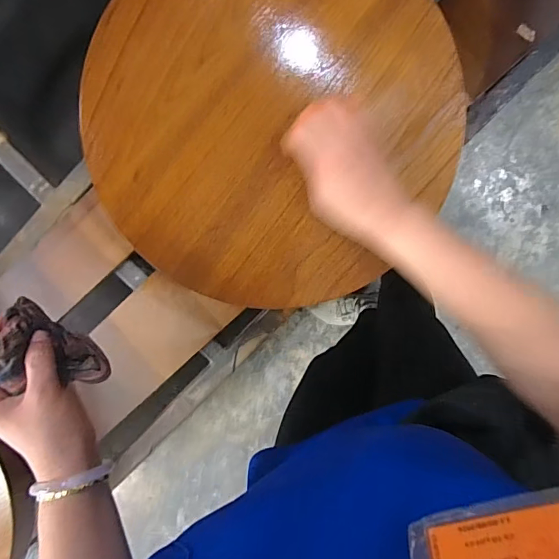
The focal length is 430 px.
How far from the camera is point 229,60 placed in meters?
0.44

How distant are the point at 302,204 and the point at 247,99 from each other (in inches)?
5.05

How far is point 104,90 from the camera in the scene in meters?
0.46

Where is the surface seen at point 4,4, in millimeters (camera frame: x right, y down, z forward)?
(-541, -548, 820)

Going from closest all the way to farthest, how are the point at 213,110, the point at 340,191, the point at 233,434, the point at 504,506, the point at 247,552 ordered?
1. the point at 504,506
2. the point at 247,552
3. the point at 340,191
4. the point at 213,110
5. the point at 233,434

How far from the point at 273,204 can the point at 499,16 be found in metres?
0.35

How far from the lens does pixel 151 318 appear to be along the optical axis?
0.62 metres

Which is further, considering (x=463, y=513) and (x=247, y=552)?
(x=247, y=552)

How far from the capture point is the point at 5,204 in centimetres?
95.9

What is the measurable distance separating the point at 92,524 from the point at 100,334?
26.0 cm

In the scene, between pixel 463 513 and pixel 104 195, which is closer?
pixel 463 513

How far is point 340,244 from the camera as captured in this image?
0.48 metres

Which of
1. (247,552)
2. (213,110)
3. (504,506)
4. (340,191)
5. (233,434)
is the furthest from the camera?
(233,434)

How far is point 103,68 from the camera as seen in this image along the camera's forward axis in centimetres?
45.3

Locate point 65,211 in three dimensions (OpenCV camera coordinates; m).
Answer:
(-0.291, -0.100, 0.601)

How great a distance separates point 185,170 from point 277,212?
0.11m

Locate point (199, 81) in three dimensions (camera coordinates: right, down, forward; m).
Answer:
(-0.086, -0.218, 0.451)

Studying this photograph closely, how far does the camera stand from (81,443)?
436 millimetres

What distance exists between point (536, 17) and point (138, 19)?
465mm

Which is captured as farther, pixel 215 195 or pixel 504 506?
pixel 215 195

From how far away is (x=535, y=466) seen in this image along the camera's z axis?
16.30 inches

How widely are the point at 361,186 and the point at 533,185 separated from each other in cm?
103.4

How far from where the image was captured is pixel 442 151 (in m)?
0.44
